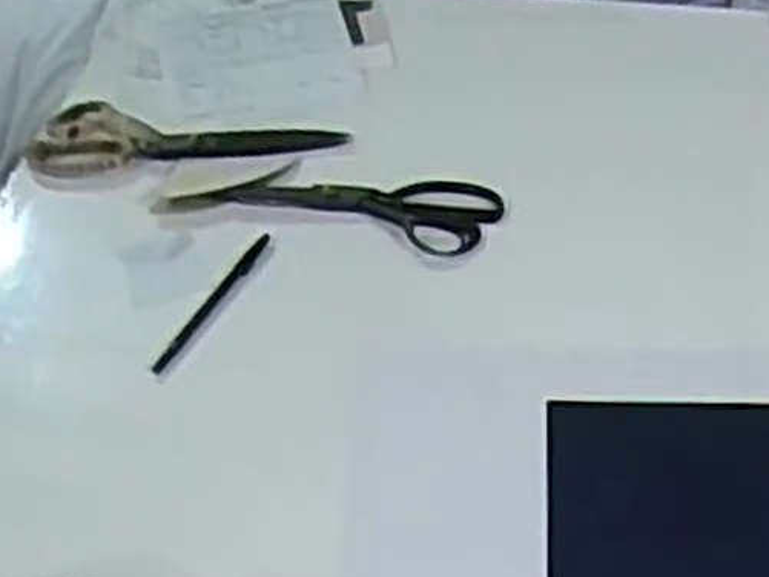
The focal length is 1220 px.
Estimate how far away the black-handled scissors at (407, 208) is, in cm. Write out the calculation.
Edges: (157, 203), (482, 239)
Physical span across the view ~ 24.4 cm
Apparent span = sqrt((482 - 157)**2 + (239 - 203)**2) = 327 px
Distance = focal length * physical span / apparent span = 1220 * 24.4 / 327 = 91.0 cm
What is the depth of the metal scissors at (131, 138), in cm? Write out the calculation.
Edges: (31, 165), (347, 132)
Physical span across the view ~ 25.3 cm
Apparent span = sqrt((347 - 31)**2 + (165 - 132)**2) = 318 px
Distance = focal length * physical span / apparent span = 1220 * 25.3 / 318 = 97.1 cm
